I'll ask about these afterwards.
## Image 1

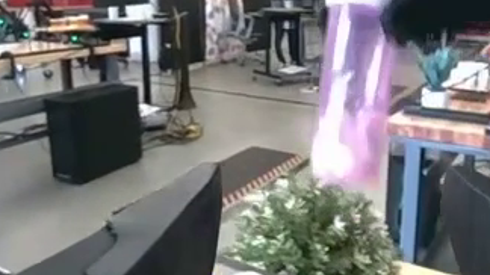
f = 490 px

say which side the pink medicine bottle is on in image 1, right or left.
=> right
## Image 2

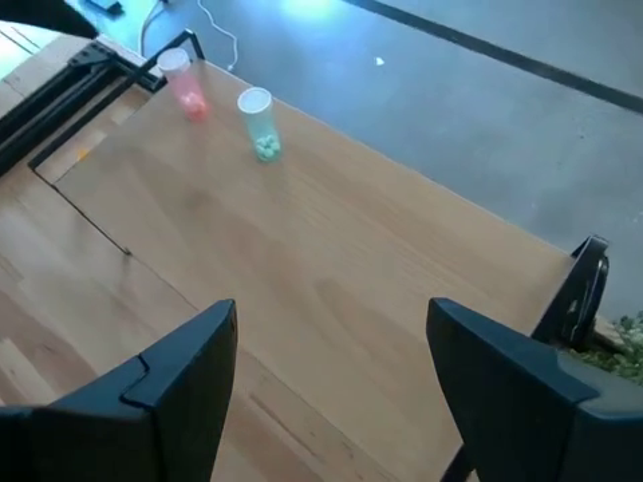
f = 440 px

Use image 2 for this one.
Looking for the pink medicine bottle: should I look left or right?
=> left
